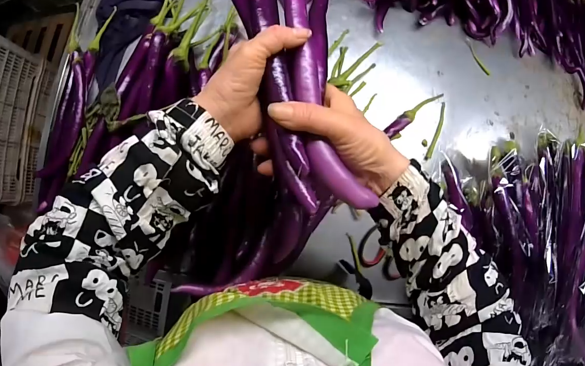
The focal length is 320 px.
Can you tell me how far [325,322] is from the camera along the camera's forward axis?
8.39 inches

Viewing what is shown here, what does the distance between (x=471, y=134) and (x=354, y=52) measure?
28.1 cm

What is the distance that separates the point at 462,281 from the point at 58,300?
36.0cm

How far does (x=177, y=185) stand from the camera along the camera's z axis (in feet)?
0.859

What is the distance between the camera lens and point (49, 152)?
501 millimetres

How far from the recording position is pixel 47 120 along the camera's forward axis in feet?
1.667

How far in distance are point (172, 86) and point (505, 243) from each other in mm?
592

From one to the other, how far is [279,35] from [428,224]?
21.3cm

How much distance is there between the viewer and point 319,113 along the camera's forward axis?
0.820ft

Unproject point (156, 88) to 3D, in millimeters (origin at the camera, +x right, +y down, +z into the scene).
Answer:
(-209, -149, 451)

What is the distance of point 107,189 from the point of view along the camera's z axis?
0.235 metres

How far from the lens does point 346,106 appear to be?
28.4 centimetres

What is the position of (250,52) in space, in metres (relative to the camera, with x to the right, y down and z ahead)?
(-0.033, -0.107, 0.245)

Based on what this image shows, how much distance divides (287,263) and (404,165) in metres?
0.271

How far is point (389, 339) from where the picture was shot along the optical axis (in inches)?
8.77

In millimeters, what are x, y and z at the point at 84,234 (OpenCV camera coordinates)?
(-176, 43, 227)

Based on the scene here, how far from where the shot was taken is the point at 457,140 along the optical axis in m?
0.558
